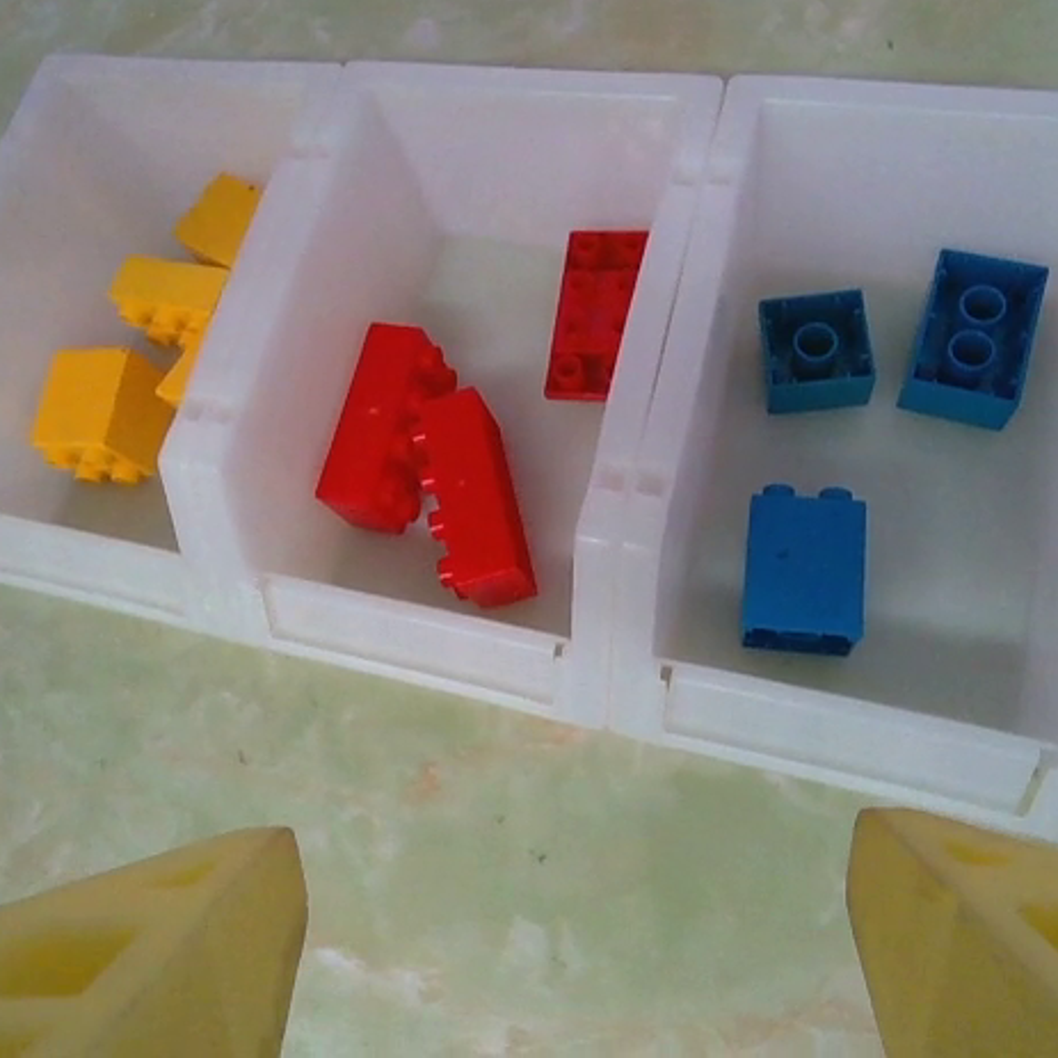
Query: Scanning the image like a line of English text, which would you come to first, the red lego at 476,526 or the glossy blue studded brick at 816,337?
A. the red lego B. the glossy blue studded brick
Result: A
Query: To shift the view from the glossy blue studded brick at 816,337 toward the red lego at 476,526, should the camera pan right or left?
A. right B. left
Result: B
